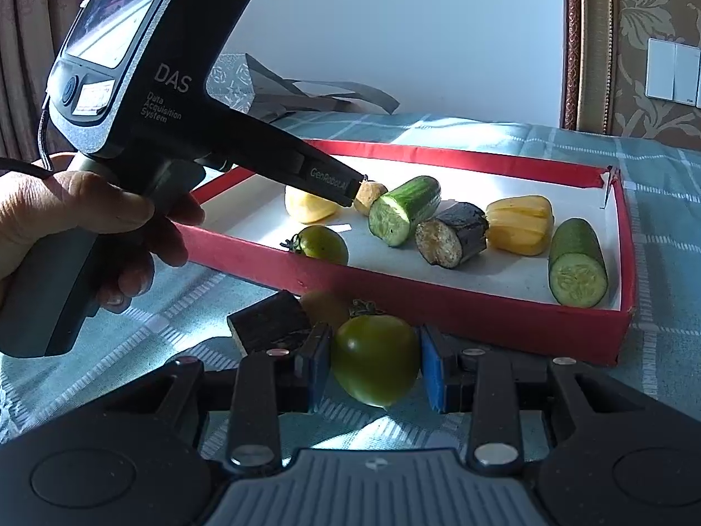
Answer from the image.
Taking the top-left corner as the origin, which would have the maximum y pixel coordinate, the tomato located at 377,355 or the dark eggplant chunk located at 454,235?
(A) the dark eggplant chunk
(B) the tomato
B
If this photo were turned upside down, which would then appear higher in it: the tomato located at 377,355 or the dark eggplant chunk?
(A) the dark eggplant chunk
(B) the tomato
B
